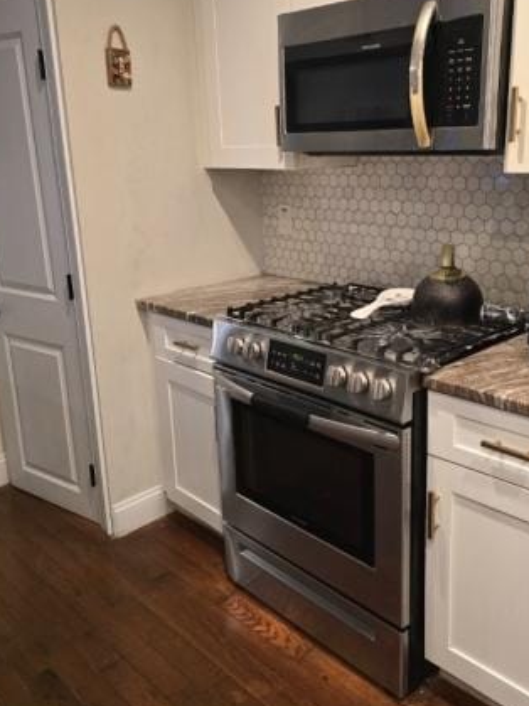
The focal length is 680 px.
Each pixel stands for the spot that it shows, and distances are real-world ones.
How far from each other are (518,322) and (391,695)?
44.6 inches

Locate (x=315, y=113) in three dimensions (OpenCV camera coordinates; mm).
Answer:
(166, -774, 2140)

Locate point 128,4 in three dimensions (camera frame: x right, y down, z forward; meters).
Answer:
(-0.49, -1.26, 2.41)

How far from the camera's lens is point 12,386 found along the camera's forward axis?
121 inches

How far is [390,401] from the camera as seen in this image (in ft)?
5.57

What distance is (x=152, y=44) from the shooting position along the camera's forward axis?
8.22ft

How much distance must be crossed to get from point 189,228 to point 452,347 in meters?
1.37

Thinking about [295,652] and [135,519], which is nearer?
[295,652]

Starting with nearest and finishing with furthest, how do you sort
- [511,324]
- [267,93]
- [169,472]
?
1. [511,324]
2. [267,93]
3. [169,472]

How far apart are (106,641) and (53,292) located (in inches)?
50.3

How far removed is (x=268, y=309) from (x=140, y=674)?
1.20 m

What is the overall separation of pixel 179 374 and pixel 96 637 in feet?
3.02

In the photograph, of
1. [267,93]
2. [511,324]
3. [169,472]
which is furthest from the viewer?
[169,472]

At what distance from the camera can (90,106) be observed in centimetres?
238

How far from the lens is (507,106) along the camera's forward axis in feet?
5.61

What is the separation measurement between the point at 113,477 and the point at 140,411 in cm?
28

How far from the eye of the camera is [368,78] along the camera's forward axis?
1.95 meters

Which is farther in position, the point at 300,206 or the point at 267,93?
the point at 300,206

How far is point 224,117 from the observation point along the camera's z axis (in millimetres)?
2568

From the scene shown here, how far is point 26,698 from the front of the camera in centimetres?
206

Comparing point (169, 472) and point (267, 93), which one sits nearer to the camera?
point (267, 93)

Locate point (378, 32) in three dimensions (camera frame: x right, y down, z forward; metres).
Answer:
(0.32, -0.92, 1.87)

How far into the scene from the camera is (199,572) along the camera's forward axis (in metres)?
2.58
